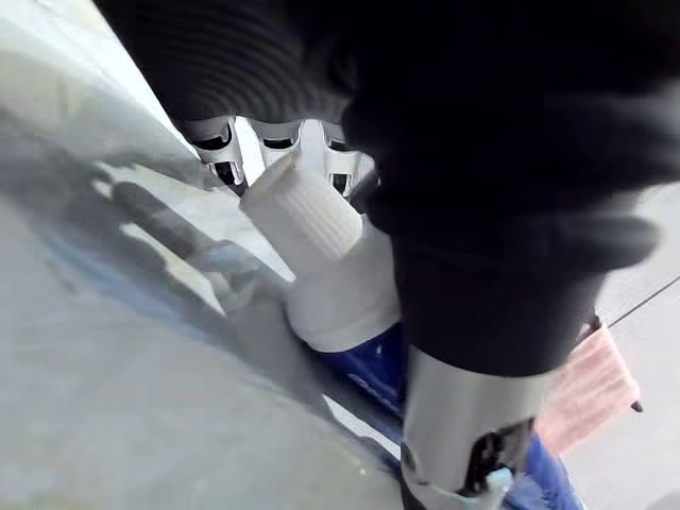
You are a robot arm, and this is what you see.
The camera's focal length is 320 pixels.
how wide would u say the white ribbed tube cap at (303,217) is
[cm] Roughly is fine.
2
